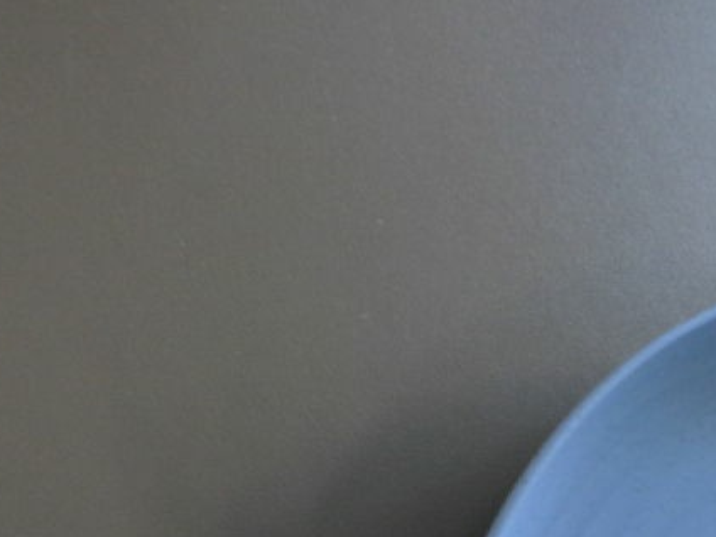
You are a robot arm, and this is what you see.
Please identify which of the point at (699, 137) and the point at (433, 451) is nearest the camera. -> the point at (433, 451)
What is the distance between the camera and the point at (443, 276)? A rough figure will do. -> 18 centimetres
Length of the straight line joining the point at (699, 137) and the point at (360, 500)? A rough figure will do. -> 13 centimetres
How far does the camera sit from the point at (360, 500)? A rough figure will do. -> 17 centimetres
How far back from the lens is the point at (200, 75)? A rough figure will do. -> 18 centimetres
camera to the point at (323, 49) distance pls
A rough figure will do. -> 19 centimetres
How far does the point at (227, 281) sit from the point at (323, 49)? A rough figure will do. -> 6 centimetres
